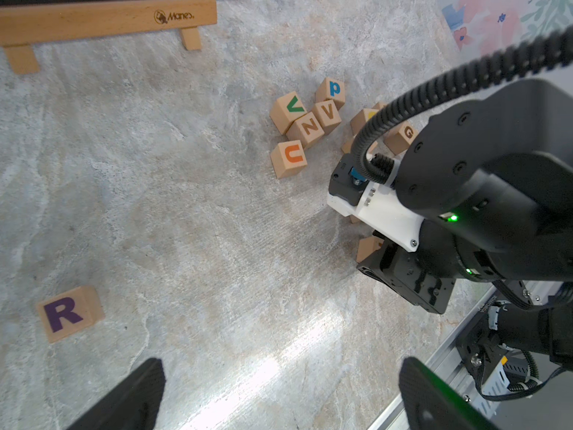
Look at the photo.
- how much distance between gripper fingers and the block at (x=70, y=312)
A: 80 centimeters
B: 18 centimeters
C: 38 centimeters
- B
- Please give the horizontal and the vertical move that line up the jaws with the wooden stand at (x=9, y=26).
A: 20 centimeters left and 13 centimeters down
B: 20 centimeters right and 13 centimeters up
C: 20 centimeters left and 13 centimeters up
D: 20 centimeters right and 13 centimeters down
- C
- Along the viewing direction, how far away is the wooden stand at (x=9, y=26)?
A: 36 centimeters
B: 145 centimeters
C: 73 centimeters
D: 18 centimeters
- D
